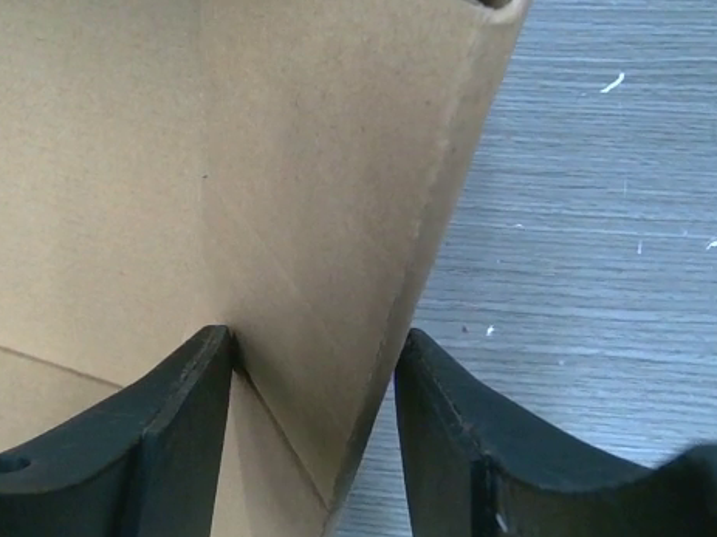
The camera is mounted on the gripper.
<question>Could you figure out which of the surface at <25, 313> and the surface at <161, 488> is farther away?
A) the surface at <161, 488>
B) the surface at <25, 313></question>
<answer>B) the surface at <25, 313></answer>
<question>quick check: the surface at <189, 458> or the surface at <538, 76> closer to cam?
A) the surface at <538, 76>
B) the surface at <189, 458></question>
<answer>B) the surface at <189, 458></answer>
<question>The surface at <527, 27> is how far from the camera?
A) 27.6 centimeters
B) 88.0 centimeters
C) 157.2 centimeters
D) 49.3 centimeters</question>
<answer>A) 27.6 centimeters</answer>
<question>what depth is the surface at <403, 369> at
A) 43.9 centimeters
B) 12.9 centimeters
C) 19.4 centimeters
D) 29.2 centimeters</question>
<answer>B) 12.9 centimeters</answer>
<question>From this vantage point, how far off is the surface at <58, 0>?
A) 13.1 centimeters
B) 6.7 centimeters</question>
<answer>A) 13.1 centimeters</answer>
